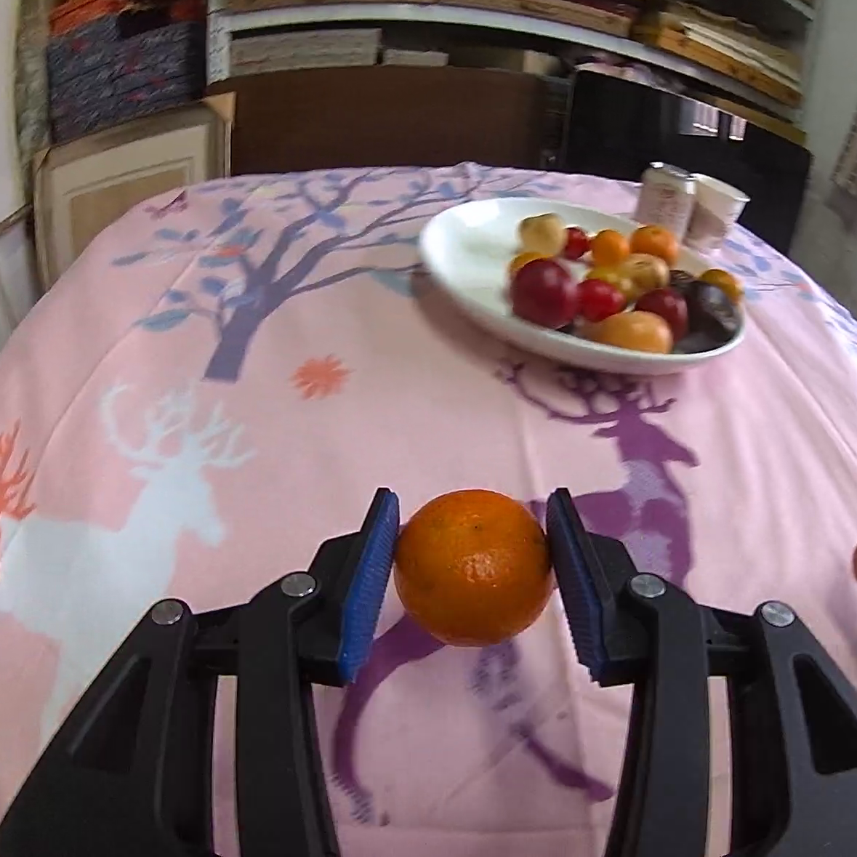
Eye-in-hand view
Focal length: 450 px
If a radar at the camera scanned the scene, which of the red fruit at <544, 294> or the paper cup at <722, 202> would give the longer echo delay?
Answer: the paper cup
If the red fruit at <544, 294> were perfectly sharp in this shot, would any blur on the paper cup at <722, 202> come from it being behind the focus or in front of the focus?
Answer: behind the focus
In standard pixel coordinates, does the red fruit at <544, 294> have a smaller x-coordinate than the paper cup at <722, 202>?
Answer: yes
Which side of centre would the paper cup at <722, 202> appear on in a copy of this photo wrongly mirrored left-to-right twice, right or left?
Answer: right
